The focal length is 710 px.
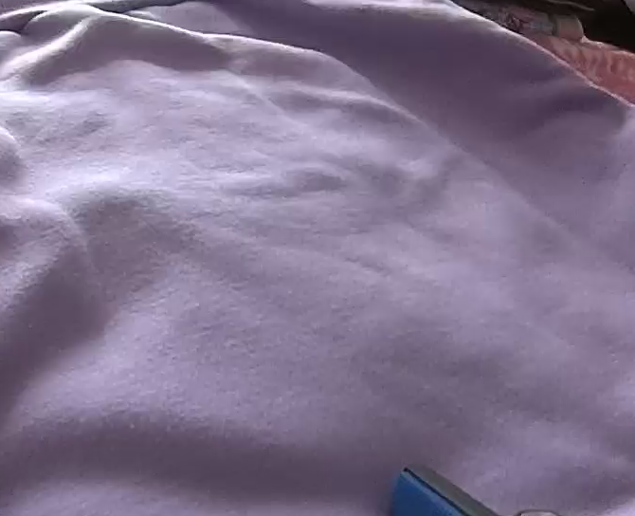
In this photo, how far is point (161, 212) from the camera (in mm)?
212

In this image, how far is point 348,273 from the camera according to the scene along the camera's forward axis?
0.206 m

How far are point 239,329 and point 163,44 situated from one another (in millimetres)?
184

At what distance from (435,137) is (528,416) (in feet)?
0.480

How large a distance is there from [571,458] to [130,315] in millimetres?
118

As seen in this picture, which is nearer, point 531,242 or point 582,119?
point 531,242

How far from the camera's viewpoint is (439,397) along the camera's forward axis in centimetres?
17.3

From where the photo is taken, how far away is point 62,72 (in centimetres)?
28.3

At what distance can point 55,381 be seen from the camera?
0.152 meters

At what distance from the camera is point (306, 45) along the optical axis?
1.101 ft

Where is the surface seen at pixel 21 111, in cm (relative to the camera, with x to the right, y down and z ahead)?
(-11.2, -5.8, 25.1)

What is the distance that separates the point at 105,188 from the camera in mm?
216

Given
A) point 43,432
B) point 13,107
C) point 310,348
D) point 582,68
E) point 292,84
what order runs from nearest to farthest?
point 43,432, point 310,348, point 13,107, point 292,84, point 582,68

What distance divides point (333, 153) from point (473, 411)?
124 millimetres

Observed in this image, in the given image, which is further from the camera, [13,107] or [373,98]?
[373,98]

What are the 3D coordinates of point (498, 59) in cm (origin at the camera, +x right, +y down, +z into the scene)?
(8.3, -8.8, 30.1)

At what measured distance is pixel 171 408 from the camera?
152mm
